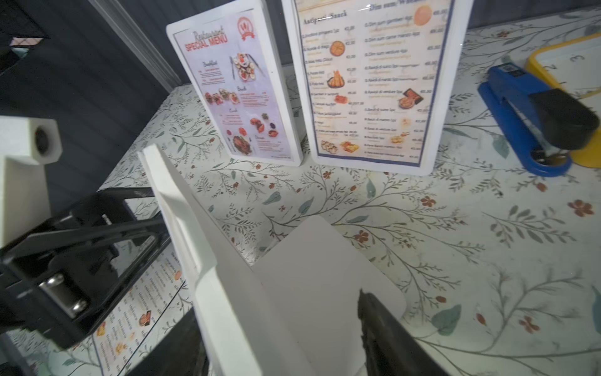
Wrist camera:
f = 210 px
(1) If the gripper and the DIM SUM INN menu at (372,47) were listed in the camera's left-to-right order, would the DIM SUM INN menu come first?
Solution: no
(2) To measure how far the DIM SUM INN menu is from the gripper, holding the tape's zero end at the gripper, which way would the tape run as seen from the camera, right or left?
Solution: right
